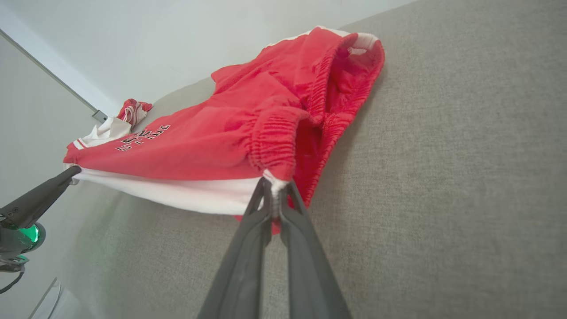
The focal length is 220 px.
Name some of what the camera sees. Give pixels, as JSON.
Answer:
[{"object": "thin dark cable", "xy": [17, 279]}]

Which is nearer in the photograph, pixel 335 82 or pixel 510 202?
pixel 510 202

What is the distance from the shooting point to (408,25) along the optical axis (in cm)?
23.9

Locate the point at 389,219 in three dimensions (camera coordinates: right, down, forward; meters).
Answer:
(0.061, 0.036, 0.125)

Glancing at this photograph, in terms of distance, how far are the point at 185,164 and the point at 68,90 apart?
47.22 inches

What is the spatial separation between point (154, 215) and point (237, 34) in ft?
1.687

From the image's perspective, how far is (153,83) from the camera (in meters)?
0.835

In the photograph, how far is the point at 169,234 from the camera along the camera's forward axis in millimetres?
212

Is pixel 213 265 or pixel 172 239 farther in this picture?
pixel 172 239

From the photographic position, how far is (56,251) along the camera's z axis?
13.62 inches

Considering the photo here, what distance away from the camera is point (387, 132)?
158 millimetres

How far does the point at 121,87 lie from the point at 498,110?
1.180m

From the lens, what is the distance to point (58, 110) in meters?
0.878

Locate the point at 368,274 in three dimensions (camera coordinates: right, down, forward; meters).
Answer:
(0.045, 0.062, 0.115)

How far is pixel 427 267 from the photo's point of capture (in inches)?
4.13

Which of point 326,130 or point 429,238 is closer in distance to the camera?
point 429,238

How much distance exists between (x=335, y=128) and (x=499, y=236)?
0.353ft

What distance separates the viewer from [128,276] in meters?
0.211
